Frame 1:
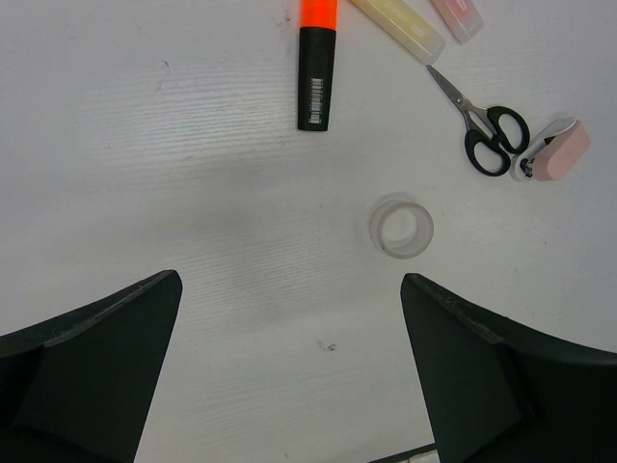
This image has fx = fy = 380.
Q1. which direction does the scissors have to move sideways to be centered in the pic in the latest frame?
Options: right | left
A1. left

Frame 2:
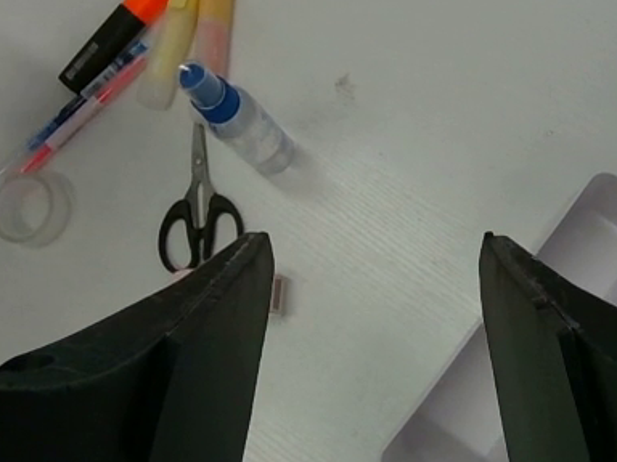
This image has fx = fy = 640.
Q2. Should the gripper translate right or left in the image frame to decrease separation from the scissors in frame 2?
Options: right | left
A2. left

